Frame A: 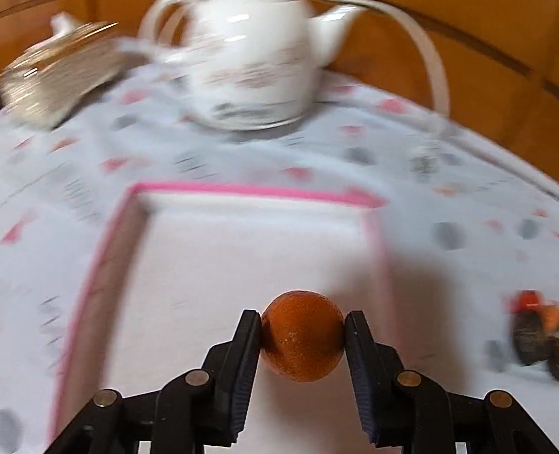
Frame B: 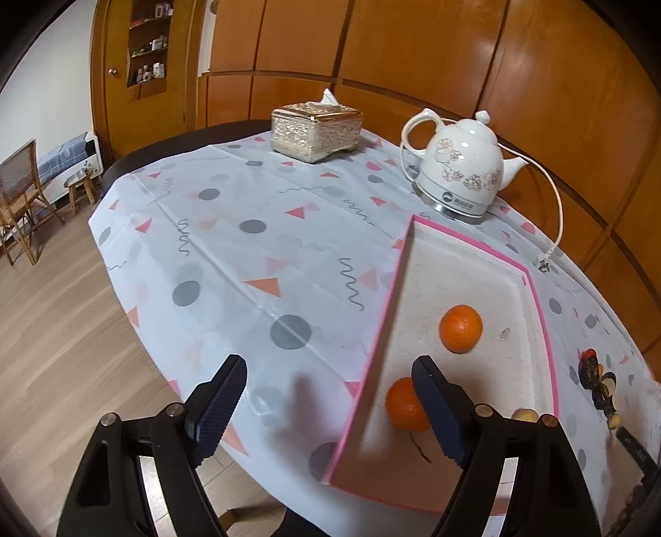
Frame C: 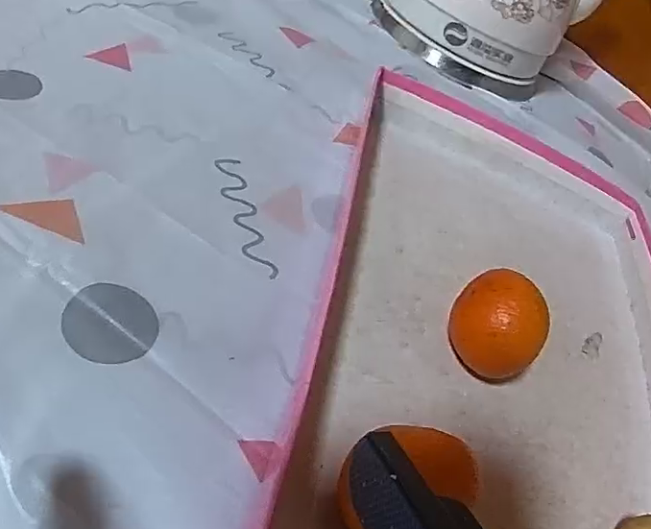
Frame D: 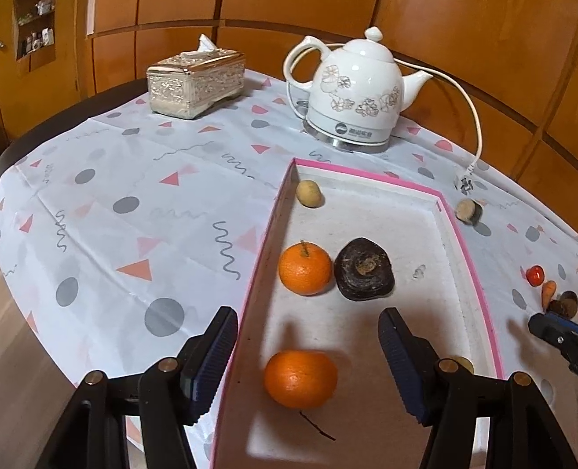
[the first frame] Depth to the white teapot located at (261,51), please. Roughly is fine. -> I'd say 25 cm.
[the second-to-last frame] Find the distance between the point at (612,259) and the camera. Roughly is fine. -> Looks like 33 cm.
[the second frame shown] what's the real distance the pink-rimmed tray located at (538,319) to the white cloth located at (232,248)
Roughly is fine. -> About 34 cm.
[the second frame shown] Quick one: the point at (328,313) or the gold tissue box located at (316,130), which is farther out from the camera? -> The gold tissue box located at (316,130) sits farther back.
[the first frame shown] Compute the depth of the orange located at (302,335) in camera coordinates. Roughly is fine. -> That's 11 cm.
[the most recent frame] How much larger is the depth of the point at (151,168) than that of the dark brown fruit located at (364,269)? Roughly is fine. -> About 10 cm further away.
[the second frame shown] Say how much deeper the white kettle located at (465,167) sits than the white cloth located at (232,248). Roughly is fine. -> by 8 cm
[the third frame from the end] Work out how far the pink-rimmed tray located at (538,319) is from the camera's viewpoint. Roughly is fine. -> Close to 21 cm.
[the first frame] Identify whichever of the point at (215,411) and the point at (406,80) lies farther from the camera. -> The point at (406,80) lies farther out.
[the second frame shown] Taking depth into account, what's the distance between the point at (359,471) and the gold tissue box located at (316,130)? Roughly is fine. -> Straight line: 46 cm.
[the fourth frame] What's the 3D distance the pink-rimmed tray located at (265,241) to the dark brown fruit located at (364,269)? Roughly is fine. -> Best guess: 8 cm.
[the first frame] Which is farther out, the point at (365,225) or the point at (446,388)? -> The point at (365,225) is the more distant one.
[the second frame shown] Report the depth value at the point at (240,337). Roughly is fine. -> 18 cm from the camera.
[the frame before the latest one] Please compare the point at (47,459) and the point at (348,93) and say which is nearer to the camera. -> That's the point at (47,459).
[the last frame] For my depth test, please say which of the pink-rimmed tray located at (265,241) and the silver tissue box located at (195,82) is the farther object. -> the silver tissue box
